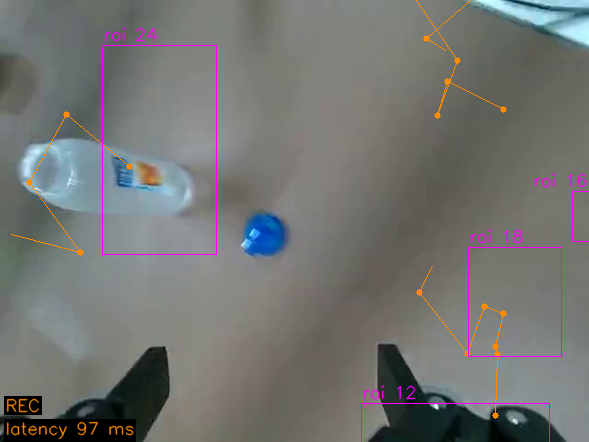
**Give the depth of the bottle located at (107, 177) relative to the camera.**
Its depth is about 44.1 cm.

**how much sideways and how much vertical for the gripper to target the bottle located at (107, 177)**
The move is 22.7 cm left and 7.6 cm up.

